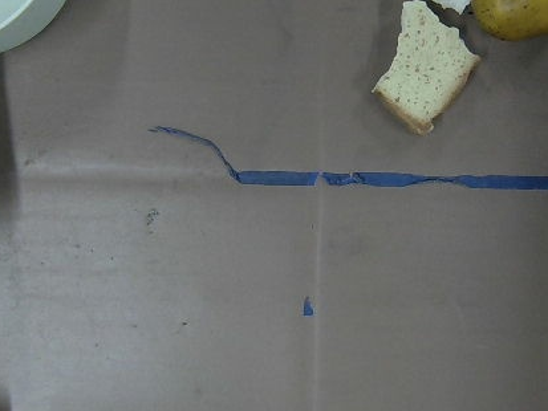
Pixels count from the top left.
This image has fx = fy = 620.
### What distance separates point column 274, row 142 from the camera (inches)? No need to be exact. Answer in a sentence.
The distance between the lens and point column 274, row 142 is 18 inches.

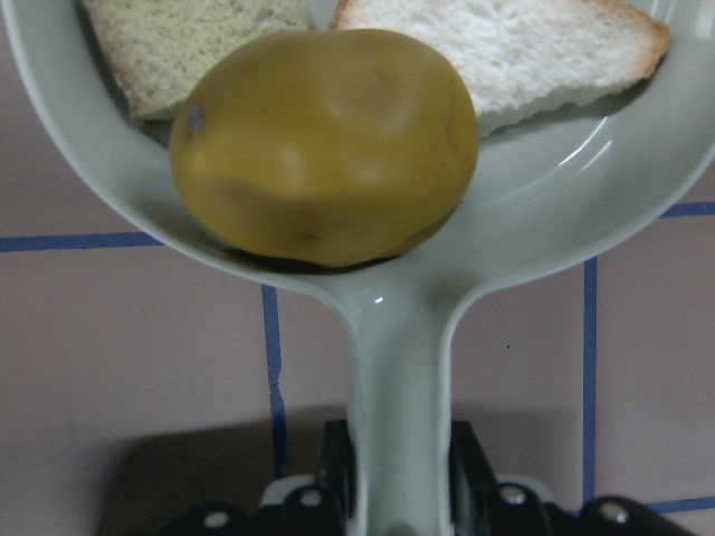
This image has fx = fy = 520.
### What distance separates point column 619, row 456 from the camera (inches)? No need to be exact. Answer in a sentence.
The distance between the lens and point column 619, row 456 is 16 inches.

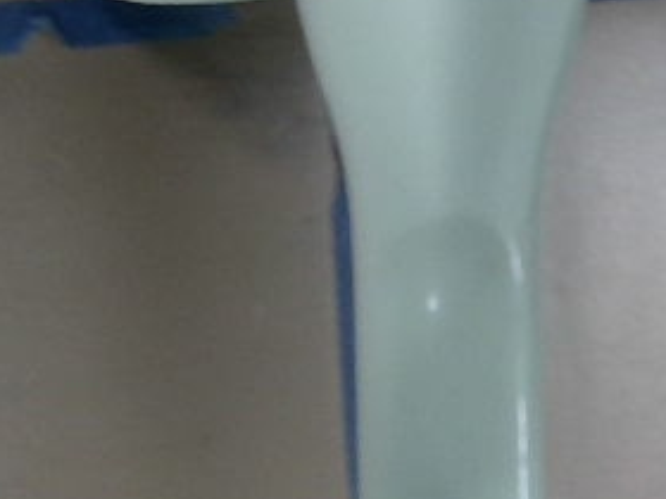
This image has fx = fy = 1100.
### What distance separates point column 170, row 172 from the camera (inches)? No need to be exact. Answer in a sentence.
The distance between the lens and point column 170, row 172 is 9 inches.

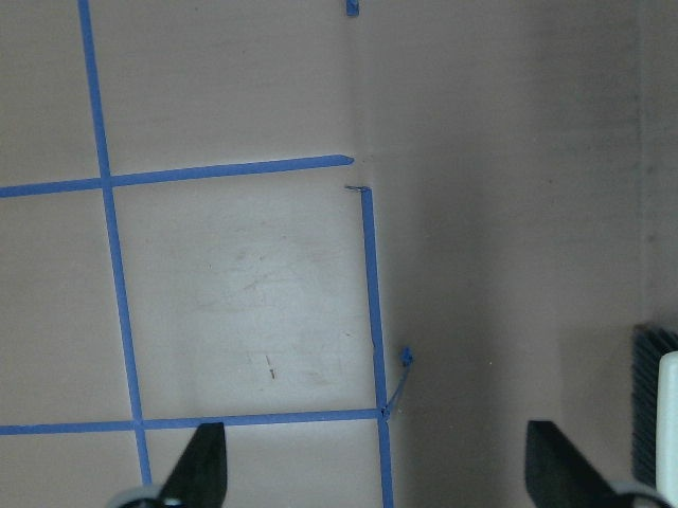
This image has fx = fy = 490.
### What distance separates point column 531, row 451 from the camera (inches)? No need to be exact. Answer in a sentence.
The distance between the lens and point column 531, row 451 is 6 inches.

